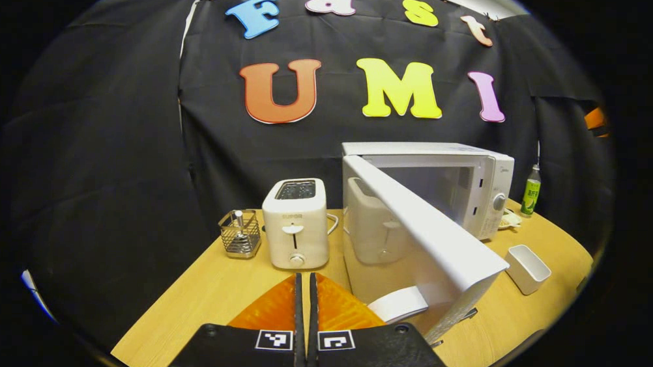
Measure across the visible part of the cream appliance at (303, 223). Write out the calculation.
Real size ≈ 11.2 cm
Opposite edges: (264, 226), (327, 222)
Size in the image = √((327 − 264)² + (226 − 222)²) = 63 px
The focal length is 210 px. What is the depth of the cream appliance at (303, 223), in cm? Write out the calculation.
Depth = focal length × real size / size in the image = 210 × 11.2 / 63 = 37.3 cm
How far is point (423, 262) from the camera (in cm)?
9.8
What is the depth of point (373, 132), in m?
0.705
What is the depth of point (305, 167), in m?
0.732
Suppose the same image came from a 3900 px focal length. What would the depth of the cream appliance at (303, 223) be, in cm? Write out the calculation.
Depth = focal length × real size / size in the image = 3900 × 11.2 / 63 = 693.3 cm
